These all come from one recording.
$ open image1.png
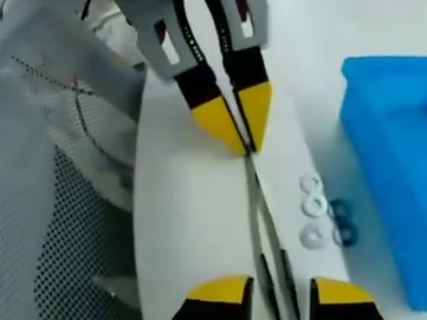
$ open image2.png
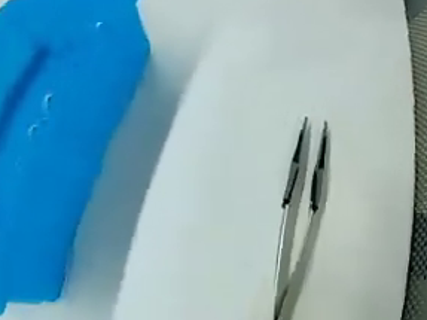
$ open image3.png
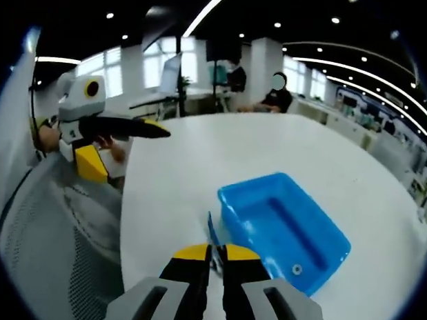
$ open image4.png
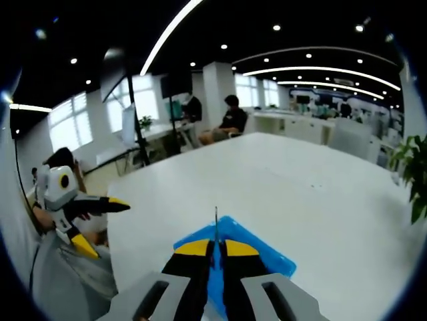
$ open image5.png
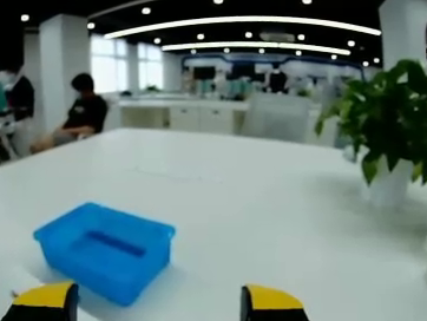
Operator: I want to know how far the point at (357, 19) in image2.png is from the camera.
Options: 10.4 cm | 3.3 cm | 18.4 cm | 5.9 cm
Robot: 18.4 cm
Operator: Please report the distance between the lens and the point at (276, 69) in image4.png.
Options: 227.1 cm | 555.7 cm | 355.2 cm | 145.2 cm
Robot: 355.2 cm
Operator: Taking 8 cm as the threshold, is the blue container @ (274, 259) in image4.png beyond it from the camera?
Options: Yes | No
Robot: Yes
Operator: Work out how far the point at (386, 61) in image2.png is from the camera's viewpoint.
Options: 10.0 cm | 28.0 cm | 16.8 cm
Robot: 16.8 cm
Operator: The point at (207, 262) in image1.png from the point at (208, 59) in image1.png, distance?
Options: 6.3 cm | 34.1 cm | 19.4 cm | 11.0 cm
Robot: 19.4 cm
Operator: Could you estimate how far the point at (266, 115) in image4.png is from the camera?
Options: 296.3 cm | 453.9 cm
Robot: 296.3 cm
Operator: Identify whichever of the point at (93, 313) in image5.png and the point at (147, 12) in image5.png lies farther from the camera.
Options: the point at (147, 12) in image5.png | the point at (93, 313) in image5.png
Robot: the point at (147, 12) in image5.png
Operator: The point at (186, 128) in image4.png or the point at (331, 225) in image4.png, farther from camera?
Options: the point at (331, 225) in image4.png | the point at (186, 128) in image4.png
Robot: the point at (186, 128) in image4.png
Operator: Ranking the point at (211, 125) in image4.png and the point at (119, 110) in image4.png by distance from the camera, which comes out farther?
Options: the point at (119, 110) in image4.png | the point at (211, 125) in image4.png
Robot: the point at (211, 125) in image4.png
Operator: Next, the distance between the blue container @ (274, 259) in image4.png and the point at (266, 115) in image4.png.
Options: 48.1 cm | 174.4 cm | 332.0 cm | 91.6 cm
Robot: 332.0 cm
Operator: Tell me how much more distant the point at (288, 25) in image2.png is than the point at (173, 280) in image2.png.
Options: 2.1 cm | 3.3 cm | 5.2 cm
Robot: 5.2 cm
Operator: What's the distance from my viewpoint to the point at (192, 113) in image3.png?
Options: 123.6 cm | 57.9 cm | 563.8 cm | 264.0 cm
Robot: 264.0 cm
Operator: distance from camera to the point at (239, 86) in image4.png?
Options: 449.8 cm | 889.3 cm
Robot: 449.8 cm
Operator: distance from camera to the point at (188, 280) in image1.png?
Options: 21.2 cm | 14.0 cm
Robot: 14.0 cm
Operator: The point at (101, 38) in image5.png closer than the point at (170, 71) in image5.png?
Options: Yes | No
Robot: Yes
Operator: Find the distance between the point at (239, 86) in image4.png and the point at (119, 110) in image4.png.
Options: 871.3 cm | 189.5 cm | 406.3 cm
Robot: 406.3 cm
